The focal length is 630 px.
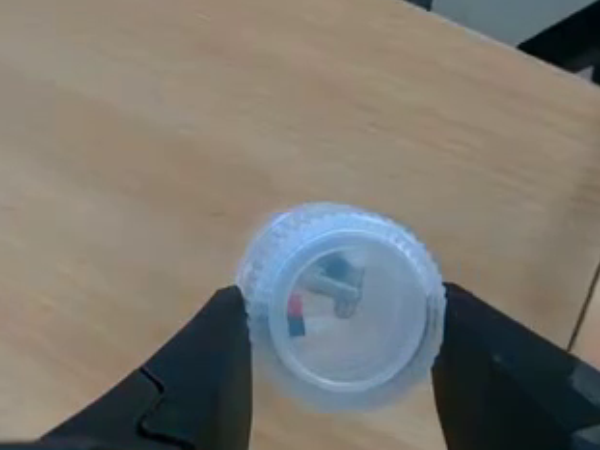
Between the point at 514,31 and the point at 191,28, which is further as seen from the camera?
the point at 514,31

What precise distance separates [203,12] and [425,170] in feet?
0.254

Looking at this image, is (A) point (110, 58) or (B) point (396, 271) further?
(A) point (110, 58)

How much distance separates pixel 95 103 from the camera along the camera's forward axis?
172 mm

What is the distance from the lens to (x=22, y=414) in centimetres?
17.2

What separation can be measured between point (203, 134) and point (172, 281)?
42 mm

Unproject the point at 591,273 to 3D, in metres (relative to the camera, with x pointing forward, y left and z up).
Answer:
(0.187, -0.086, -0.014)

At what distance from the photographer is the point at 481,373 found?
8.1 cm

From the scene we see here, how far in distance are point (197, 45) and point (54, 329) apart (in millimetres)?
88

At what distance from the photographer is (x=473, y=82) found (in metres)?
0.182

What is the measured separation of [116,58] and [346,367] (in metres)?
0.117

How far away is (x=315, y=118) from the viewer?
7.00 inches

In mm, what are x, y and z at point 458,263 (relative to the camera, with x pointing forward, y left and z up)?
(182, -46, -11)

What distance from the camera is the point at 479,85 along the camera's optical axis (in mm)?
182

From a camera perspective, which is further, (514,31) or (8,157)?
(514,31)

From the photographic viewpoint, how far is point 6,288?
17.1 centimetres

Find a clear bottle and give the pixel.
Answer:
(338, 321)

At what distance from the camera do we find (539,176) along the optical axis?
0.605ft
